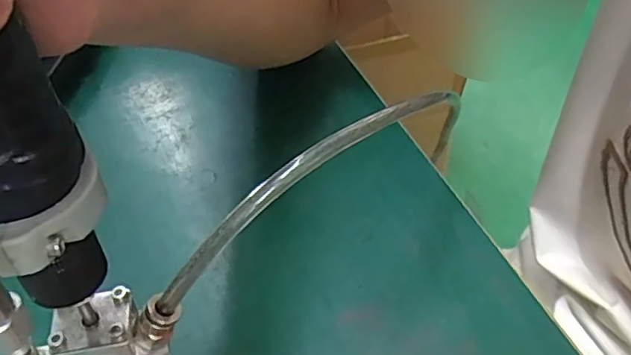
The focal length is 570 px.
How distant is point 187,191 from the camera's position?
12.83 inches

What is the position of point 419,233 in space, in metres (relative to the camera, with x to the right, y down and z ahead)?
(0.055, 0.029, 0.300)

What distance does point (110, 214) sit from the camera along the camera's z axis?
1.034 ft

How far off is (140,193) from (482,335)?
199 millimetres

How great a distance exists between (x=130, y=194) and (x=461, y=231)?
18.6 cm

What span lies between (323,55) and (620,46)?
17.2 centimetres

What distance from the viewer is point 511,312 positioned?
0.27m

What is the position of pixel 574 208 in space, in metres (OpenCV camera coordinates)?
(0.171, 0.020, 0.374)

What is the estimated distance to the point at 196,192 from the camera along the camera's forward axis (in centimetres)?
32.5

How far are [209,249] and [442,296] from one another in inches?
5.56

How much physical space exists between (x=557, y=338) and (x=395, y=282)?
3.04 inches

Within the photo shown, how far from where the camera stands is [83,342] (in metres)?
0.18

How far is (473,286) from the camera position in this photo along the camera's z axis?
10.84 inches

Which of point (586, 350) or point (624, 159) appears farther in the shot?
point (586, 350)

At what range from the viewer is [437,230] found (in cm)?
30.1

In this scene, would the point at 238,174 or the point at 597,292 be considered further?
the point at 597,292

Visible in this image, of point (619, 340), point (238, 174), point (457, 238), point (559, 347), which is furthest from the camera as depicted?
point (619, 340)

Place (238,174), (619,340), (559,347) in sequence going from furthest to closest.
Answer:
(619,340)
(238,174)
(559,347)

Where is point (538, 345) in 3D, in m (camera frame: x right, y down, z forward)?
(0.101, 0.076, 0.255)

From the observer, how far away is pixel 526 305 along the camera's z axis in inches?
10.48

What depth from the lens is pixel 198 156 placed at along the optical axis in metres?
0.34

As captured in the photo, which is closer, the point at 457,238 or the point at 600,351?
the point at 457,238

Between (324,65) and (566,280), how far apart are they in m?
0.22
